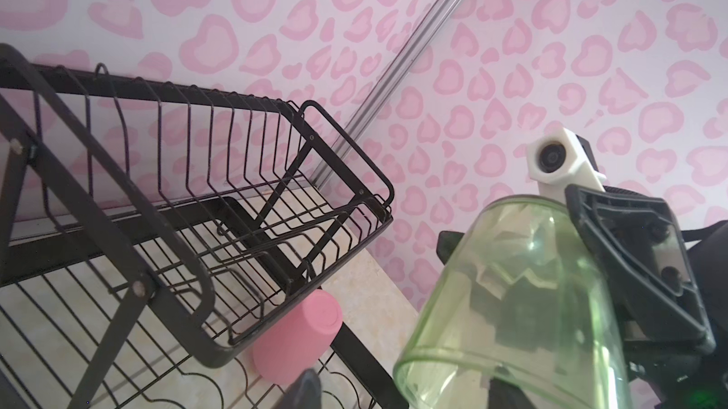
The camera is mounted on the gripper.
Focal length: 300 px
Shove the pink cup seen at column 288, row 349 away from the green cup seen at column 518, row 320: does it go right or left in this picture?
=> left
Suppose someone exchanges the positions of the pink cup seen at column 288, row 349 and the green cup seen at column 518, row 320; where would the green cup seen at column 518, row 320 sit relative to the pink cup seen at column 288, row 349 in the photo, left or right?
=> left
If the dish rack seen at column 130, row 394 were pushed directly away from the centre of the photo, which way would it move in the image, left or right?
=> left
